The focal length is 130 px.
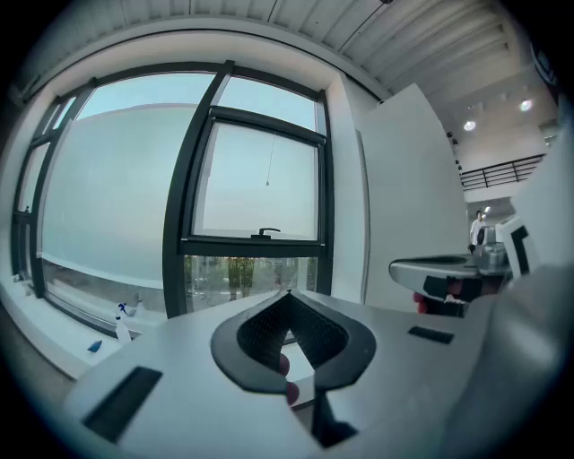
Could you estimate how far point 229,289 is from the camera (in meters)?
0.74

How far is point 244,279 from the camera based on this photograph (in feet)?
2.55

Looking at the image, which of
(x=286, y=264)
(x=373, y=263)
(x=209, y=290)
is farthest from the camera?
(x=286, y=264)

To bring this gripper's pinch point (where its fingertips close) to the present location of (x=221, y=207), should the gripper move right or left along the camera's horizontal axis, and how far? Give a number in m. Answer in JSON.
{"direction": "left", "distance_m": 0.380}

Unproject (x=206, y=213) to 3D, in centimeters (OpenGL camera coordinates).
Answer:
(-45.0, 7.4, -69.6)

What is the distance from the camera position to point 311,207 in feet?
3.15

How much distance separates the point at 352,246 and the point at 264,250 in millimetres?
493

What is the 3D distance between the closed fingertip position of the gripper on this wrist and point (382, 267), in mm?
594

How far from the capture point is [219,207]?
72.4cm

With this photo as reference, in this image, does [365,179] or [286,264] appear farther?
[286,264]

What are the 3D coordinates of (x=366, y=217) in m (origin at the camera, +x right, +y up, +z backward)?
(0.409, 0.049, -0.638)

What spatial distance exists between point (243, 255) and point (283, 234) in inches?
11.32

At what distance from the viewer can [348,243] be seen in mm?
739

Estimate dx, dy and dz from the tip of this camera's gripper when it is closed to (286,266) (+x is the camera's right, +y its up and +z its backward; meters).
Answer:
(-0.010, -0.212, -0.772)

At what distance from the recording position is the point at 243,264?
77.5cm

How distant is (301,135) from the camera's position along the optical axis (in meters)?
0.86

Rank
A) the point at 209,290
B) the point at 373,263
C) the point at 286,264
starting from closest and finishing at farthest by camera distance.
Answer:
1. the point at 373,263
2. the point at 209,290
3. the point at 286,264

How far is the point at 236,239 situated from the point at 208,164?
1.608 ft

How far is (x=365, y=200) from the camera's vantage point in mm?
649

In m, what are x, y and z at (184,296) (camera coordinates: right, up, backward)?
(-0.554, -0.376, -0.583)

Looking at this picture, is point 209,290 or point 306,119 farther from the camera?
point 306,119

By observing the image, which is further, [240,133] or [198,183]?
[240,133]

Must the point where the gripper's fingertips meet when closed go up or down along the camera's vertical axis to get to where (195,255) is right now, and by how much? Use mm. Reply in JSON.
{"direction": "down", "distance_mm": 90}

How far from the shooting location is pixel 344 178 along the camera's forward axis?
803 millimetres

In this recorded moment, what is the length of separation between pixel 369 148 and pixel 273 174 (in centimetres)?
60.4

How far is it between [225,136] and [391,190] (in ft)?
3.28

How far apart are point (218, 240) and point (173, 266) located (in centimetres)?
25.8
